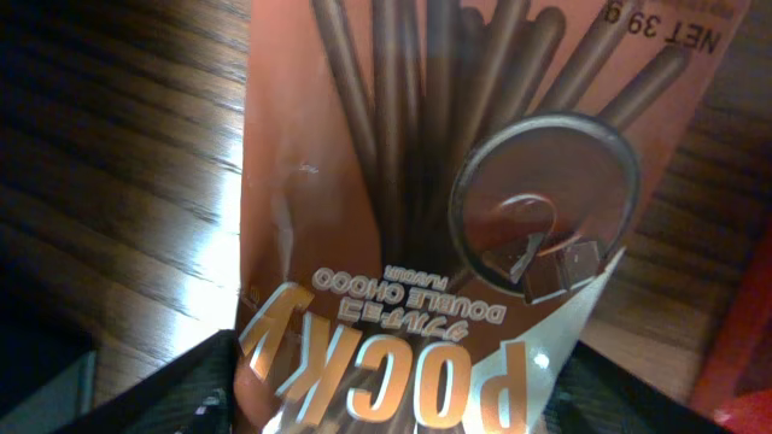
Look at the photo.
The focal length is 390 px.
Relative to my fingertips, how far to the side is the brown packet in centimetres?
Around 1.4 cm to the right.
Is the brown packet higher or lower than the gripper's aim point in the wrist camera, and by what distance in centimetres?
Roughly 5.6 cm up.
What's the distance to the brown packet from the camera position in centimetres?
The camera is 6.6 cm from the brown packet.
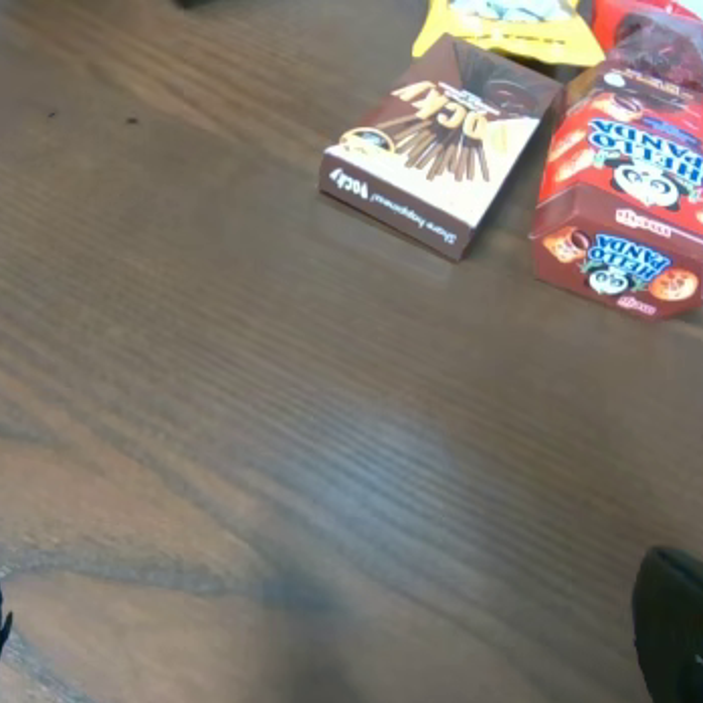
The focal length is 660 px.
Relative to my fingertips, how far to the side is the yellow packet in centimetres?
Around 13.1 cm to the right.
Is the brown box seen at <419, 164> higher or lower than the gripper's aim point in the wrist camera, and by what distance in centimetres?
Roughly 2.9 cm up.
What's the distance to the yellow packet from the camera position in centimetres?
The camera is 38.9 cm from the yellow packet.
